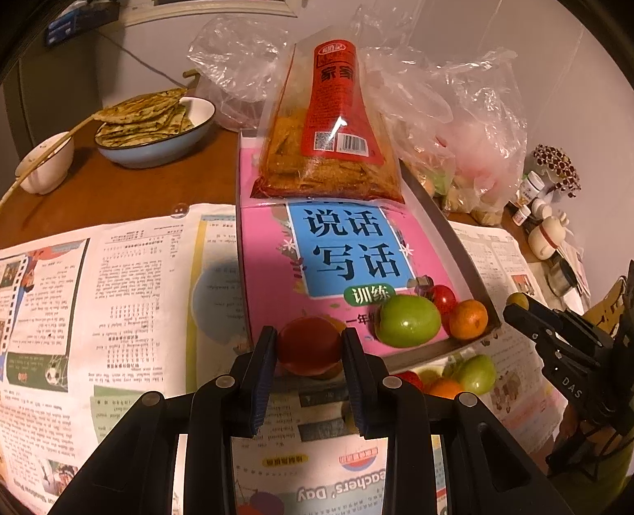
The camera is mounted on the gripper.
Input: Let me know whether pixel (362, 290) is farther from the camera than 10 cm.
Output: yep
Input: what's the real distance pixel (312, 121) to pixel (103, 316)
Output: roughly 27.2 cm
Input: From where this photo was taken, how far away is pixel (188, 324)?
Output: roughly 16.8 cm
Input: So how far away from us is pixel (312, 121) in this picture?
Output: roughly 24.2 cm
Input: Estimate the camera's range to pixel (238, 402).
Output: roughly 6.6 cm
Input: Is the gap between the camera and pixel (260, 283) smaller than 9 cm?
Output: nope
